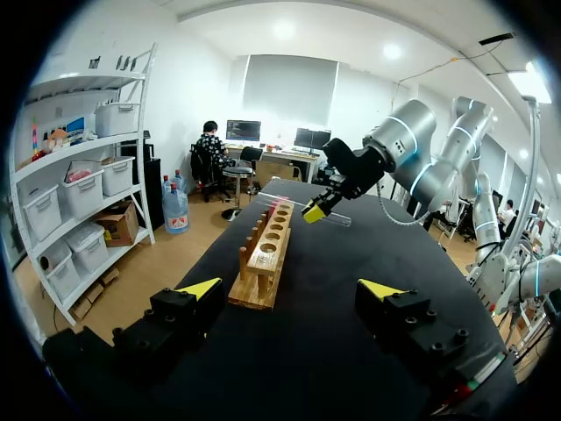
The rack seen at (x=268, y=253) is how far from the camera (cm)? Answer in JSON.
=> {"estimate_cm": 23.9}
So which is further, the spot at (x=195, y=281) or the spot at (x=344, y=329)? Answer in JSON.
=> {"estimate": "spot at (x=195, y=281)"}
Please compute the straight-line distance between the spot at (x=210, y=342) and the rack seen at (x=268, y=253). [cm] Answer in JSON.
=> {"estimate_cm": 14.5}
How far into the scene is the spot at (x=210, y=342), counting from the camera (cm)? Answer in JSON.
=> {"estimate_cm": 17.7}
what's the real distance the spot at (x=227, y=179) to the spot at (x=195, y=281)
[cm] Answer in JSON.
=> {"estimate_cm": 261.8}
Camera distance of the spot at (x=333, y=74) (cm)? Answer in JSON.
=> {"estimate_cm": 226.2}
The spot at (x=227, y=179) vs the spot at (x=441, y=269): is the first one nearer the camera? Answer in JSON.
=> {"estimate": false}
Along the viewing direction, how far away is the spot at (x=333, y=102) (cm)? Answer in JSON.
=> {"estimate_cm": 247.0}
